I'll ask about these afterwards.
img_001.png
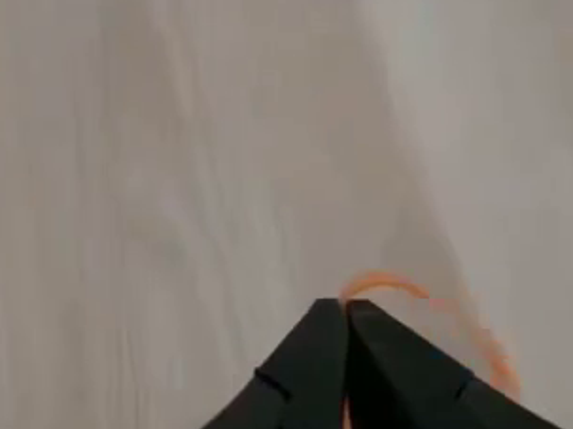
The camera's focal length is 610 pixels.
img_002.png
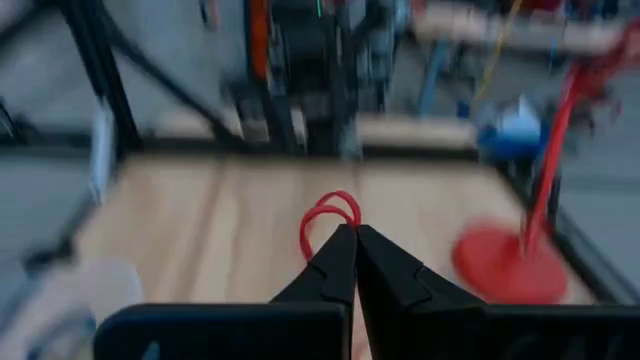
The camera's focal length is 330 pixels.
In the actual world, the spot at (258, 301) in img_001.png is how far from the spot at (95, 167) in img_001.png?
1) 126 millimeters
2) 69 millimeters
2

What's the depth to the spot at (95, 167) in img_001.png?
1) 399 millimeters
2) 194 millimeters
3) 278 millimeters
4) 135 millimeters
2

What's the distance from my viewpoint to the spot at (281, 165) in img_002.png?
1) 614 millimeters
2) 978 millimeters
1

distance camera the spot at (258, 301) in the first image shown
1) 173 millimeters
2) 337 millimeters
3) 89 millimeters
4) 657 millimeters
1

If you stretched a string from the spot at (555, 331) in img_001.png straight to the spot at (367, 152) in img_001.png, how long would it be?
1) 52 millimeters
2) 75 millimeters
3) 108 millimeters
2

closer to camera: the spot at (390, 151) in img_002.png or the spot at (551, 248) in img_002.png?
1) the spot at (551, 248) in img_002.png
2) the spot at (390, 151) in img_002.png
1

